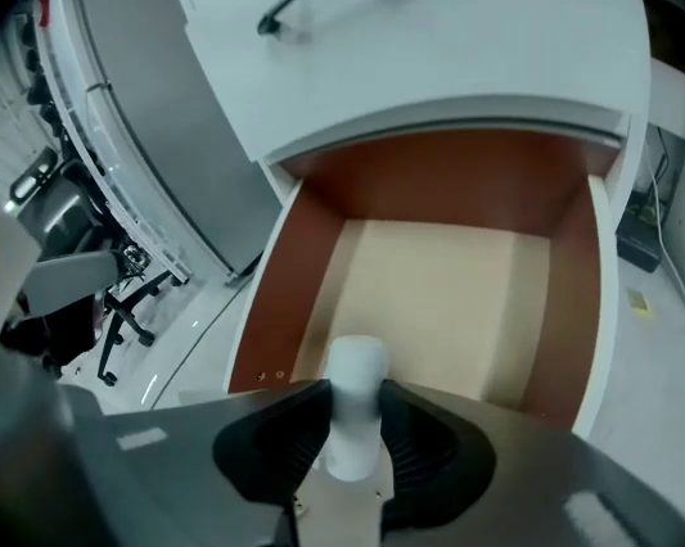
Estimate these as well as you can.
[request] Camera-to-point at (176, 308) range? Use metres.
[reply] 0.689 m
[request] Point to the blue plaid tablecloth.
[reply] No blue plaid tablecloth in view, so I can't say.
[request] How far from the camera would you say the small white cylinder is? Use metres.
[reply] 0.095 m
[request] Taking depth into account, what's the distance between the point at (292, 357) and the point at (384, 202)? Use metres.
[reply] 0.223 m
